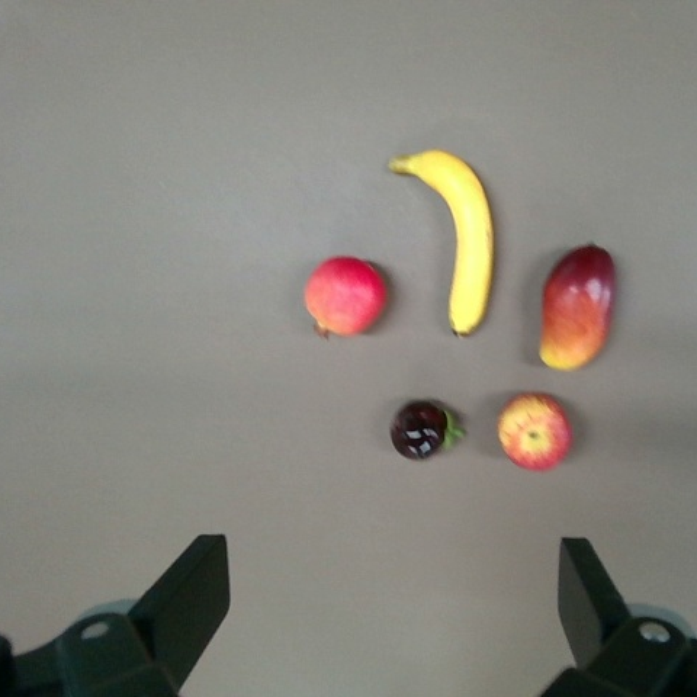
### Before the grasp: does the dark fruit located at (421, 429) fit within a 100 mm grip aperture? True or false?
true

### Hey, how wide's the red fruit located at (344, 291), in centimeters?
approximately 7.8 cm

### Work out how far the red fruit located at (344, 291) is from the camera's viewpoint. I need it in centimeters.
approximately 54.3 cm

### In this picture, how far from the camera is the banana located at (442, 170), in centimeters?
approximately 54.4 cm

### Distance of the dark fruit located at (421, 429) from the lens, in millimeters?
approximately 562 mm

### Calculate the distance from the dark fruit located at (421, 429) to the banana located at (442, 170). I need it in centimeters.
approximately 25.4 cm

